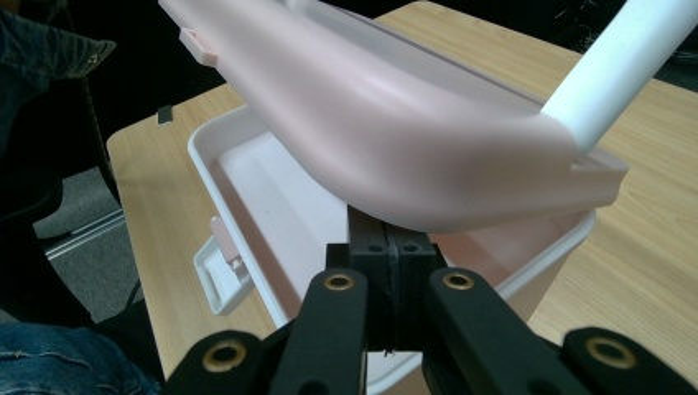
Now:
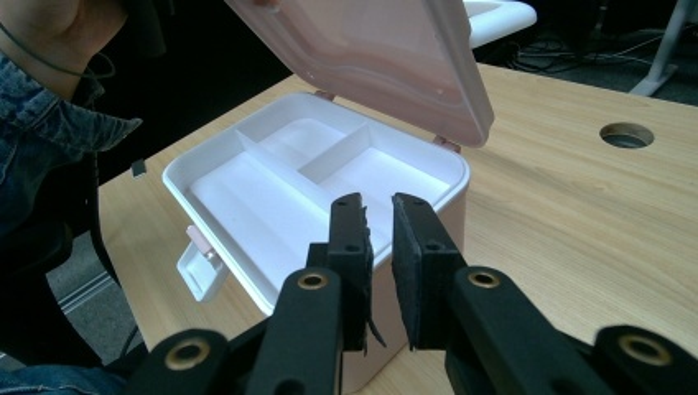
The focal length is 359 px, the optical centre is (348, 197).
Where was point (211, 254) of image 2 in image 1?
[236, 262]
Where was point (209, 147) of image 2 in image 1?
[247, 114]
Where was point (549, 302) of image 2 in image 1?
hidden
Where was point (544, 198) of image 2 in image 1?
[634, 232]
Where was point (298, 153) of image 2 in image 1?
hidden
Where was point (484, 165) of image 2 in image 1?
hidden
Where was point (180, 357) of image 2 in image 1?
on the gripper
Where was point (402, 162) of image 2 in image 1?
hidden
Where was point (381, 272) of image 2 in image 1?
hidden
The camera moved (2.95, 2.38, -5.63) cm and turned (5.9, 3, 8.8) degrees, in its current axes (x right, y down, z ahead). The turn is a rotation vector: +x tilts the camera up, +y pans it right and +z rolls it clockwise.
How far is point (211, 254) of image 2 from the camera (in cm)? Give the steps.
In image 1: (236, 262)
Lens distortion: small
Without the rotation = (236, 262) rotated by (-5.9, -3, -8.8) degrees = (226, 321)
Shift in y = 321 − 254 = 67 px
Pixels from centre = 321 − 197 = 124 px
Depth = (focal length × move down − pixels from centre × move ahead) ÷ shift = (359 × 2.38 − 124 × (-5.63)) ÷ 67 = (854.42 − (-698.12)) ÷ 67 = 1552.54 ÷ 67 = 23.2 cm
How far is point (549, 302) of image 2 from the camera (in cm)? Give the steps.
In image 1: hidden, so can't triangulate
Estimated depth ≈ 28.8 cm
